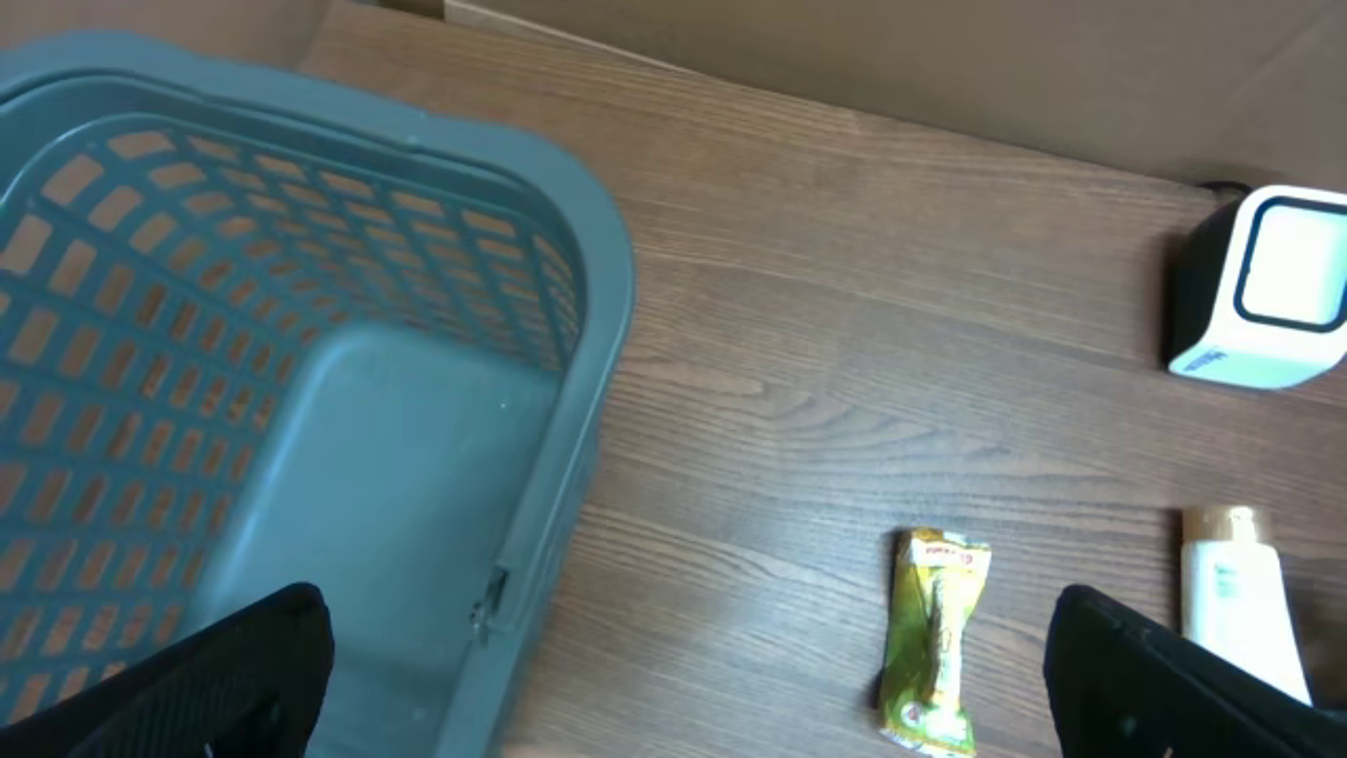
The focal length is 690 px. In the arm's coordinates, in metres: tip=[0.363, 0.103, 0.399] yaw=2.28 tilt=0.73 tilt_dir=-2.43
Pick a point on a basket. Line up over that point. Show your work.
Basket: pixel (316, 266)
Going straight down, the gripper lands at: (675, 583)
Gap right in the picture ≈ -0.225 m
Gap up in the picture ≈ 0.188 m
Picture right, in the arm's axes = (cos(yaw), sin(yaw)) = (cos(2.28), sin(2.28)) = (-0.651, 0.759)
Picture up, in the arm's axes = (-sin(yaw), cos(yaw)) = (-0.759, -0.651)
Move = gap right * picture right + gap up * picture up = -0.225 * (-0.651, 0.759) + 0.188 * (-0.759, -0.651) = (0.004, -0.293) m
Target = tip + move = (0.363, 0.103) + (0.004, -0.293) = (0.367, -0.190) m
Length of the move = sqrt(0.004^2 + (-0.293)^2) = 0.293 m
Lined up already (within 0.02 m)? 0.293 >= 0.02, so no
